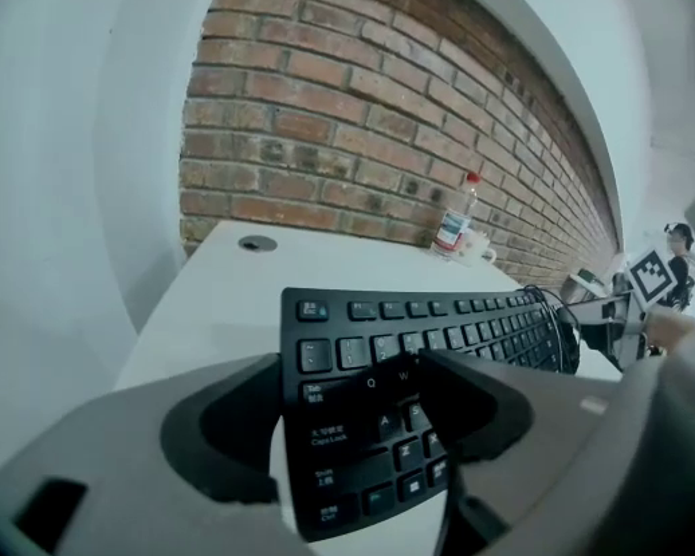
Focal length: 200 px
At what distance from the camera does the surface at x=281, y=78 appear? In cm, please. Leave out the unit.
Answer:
25.4
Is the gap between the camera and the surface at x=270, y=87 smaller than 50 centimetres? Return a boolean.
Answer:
True
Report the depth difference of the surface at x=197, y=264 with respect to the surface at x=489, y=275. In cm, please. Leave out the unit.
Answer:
-26.3
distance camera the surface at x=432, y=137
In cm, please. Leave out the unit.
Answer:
38.3
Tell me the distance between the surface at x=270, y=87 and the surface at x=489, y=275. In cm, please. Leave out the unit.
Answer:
67.7
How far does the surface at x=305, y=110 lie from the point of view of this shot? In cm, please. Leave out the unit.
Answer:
29.9
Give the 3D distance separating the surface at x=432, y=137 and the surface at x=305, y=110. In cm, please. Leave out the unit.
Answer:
29.0
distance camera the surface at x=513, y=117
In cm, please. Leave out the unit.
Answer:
38.7
